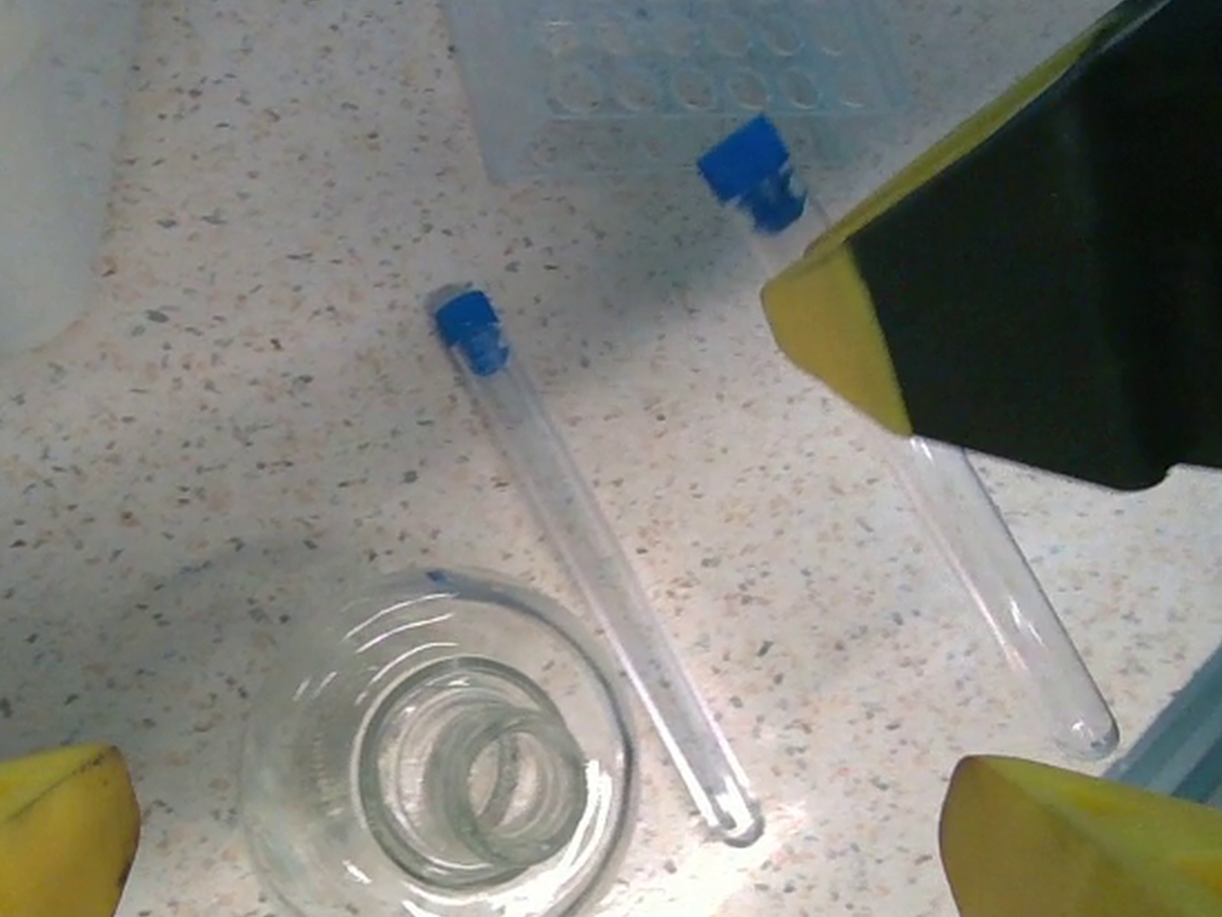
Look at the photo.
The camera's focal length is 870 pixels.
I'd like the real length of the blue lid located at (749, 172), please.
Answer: I'd say 0.020 metres.
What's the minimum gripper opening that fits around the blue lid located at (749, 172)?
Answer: 0.014 metres
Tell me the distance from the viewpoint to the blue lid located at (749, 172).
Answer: About 0.160 metres from the camera.
